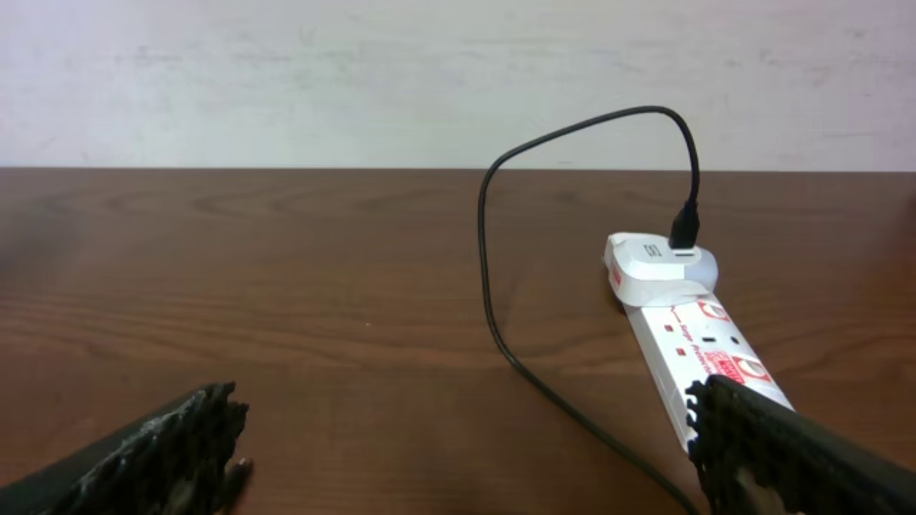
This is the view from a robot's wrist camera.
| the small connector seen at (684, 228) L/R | right |
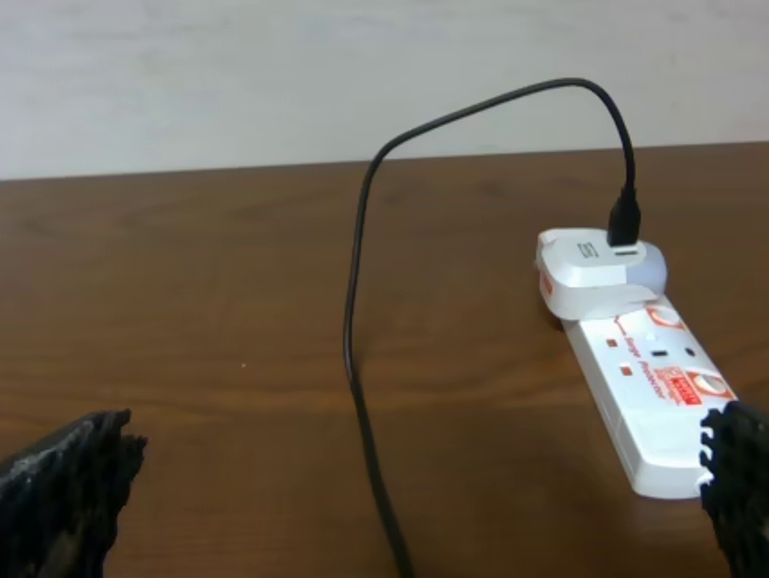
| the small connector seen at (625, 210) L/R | right |
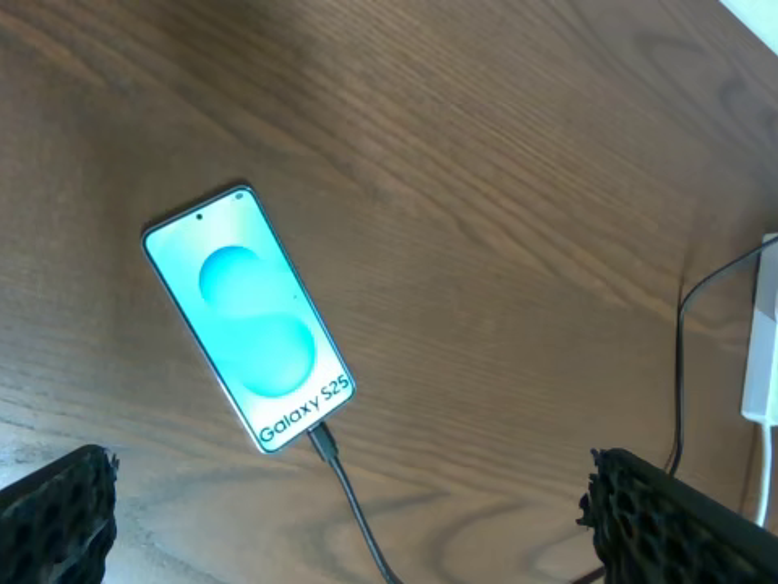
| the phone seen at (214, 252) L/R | left |
